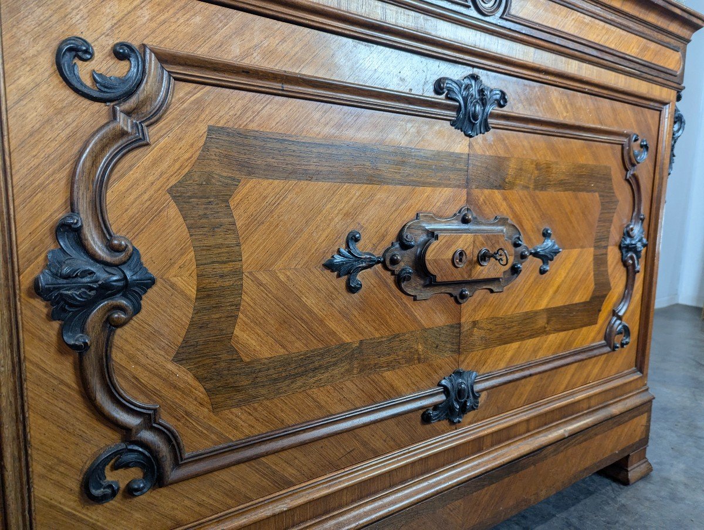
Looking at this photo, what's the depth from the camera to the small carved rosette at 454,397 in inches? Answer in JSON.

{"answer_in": 36.3}

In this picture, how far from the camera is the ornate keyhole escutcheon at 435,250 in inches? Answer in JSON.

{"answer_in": 33.8}

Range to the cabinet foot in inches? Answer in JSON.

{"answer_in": 48.0}

